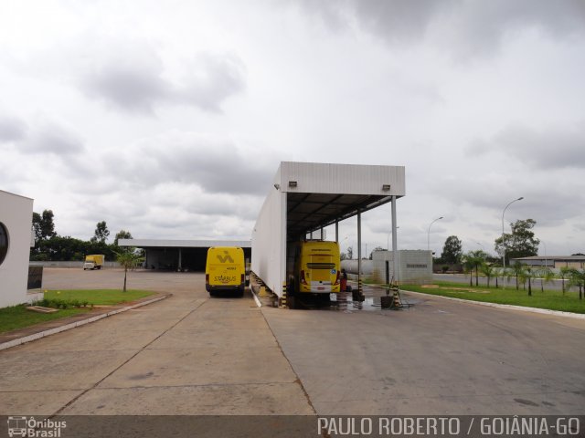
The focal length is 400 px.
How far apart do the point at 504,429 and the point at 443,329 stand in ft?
24.2

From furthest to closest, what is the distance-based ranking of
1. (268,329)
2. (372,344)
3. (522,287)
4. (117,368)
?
(522,287) > (268,329) > (372,344) > (117,368)

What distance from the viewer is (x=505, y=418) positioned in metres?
4.95

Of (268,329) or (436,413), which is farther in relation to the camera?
(268,329)

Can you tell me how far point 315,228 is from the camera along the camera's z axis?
3941 cm

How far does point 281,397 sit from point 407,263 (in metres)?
30.9

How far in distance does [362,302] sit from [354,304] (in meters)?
1.10

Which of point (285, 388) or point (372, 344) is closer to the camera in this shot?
point (285, 388)

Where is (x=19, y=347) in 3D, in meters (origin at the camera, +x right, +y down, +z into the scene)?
(-6.06, 2.85, 8.98)

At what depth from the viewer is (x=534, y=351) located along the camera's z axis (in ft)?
29.1

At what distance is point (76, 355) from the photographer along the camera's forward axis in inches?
320

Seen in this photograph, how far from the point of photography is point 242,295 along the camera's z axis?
79.8ft

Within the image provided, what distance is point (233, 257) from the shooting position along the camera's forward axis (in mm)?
22719

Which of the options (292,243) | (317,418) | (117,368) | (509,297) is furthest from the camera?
(292,243)

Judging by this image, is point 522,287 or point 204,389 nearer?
point 204,389

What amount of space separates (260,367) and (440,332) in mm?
6219

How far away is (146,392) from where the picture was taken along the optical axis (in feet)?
18.8

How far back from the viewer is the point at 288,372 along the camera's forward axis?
680cm

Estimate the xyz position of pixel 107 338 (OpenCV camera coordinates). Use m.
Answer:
(-4.58, 2.95, 10.02)

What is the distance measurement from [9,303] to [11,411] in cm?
1105

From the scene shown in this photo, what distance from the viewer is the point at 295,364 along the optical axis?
737cm

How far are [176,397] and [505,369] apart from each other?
5704mm

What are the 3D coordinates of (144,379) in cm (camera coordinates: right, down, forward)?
(-233, 254, 640)
